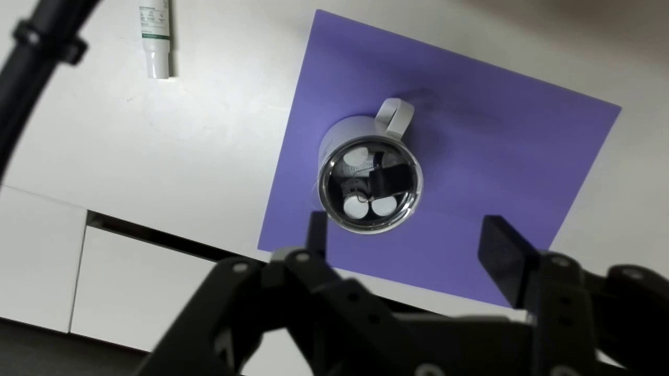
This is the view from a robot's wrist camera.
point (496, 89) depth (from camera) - 379 mm
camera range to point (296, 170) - 405 mm
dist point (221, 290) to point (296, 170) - 306 mm
